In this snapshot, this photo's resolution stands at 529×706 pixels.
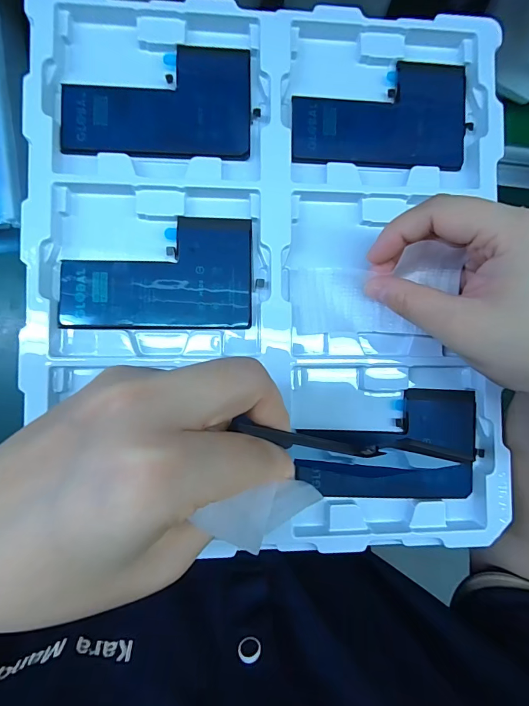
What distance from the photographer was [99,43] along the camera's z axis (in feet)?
0.72

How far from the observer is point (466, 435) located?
0.23 meters

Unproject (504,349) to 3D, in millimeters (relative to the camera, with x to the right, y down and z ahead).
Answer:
(110, -2, 170)

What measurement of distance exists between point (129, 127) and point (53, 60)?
5.4 centimetres

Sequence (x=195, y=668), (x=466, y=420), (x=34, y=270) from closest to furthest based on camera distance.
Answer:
(x=195, y=668), (x=34, y=270), (x=466, y=420)

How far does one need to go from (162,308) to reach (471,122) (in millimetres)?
228

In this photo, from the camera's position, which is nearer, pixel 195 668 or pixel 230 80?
pixel 195 668

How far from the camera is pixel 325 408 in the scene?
0.23 meters

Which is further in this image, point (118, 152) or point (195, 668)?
point (118, 152)

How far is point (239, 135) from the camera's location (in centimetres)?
22.1

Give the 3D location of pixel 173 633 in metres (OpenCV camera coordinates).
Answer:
(-0.048, 0.149, 0.196)

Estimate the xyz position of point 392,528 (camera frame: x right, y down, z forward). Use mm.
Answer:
(78, 107, 225)

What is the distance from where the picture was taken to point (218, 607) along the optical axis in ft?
0.69

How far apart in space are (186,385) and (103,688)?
0.16 meters

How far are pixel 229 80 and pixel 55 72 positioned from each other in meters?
0.10

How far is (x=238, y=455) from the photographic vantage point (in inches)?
4.83

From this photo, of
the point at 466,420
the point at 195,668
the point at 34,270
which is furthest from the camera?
the point at 466,420

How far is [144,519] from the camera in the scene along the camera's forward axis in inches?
3.86

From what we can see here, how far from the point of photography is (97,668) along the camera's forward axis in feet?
0.58

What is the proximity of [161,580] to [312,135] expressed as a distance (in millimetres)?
240

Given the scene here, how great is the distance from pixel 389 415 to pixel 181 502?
0.16 m

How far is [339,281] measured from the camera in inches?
8.81

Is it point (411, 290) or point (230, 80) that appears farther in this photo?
point (230, 80)
